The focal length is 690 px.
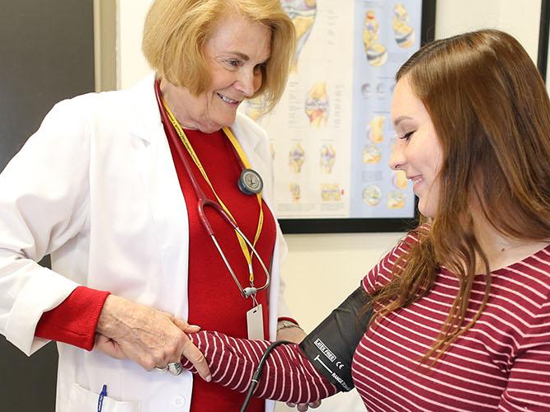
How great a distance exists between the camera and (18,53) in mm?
1577

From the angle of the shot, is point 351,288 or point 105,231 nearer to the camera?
point 105,231

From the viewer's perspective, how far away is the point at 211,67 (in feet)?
3.85

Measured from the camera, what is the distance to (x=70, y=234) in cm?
115

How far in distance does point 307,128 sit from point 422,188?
964 millimetres

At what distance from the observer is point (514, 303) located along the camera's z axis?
853 millimetres

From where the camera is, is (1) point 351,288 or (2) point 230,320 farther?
(1) point 351,288

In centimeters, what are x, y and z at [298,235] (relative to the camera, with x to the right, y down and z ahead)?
(7, 8, 197)

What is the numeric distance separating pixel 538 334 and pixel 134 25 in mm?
1247

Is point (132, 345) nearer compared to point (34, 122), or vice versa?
point (132, 345)

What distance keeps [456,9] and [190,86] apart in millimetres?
1157

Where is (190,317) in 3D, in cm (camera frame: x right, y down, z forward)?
(-14, 19, 118)

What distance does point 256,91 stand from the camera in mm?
1283

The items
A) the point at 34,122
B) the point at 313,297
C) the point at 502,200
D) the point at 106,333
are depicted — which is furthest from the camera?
the point at 313,297

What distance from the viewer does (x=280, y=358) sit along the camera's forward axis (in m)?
1.16

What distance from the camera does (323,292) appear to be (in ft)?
6.69

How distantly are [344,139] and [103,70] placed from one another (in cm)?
68

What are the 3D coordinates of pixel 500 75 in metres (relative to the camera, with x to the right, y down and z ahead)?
(0.29, -0.17, 0.88)

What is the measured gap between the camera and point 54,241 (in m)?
1.15

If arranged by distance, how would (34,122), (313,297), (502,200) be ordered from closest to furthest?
(502,200) < (34,122) < (313,297)

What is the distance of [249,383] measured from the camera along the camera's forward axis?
3.69 ft

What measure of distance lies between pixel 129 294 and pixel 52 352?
66 centimetres

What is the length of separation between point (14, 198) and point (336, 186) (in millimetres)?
1093
